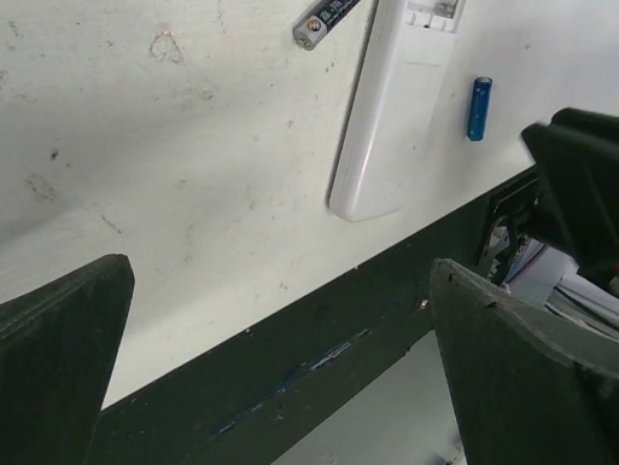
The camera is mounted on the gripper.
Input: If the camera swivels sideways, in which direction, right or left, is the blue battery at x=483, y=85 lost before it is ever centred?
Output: left
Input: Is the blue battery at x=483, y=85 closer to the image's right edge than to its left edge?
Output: yes
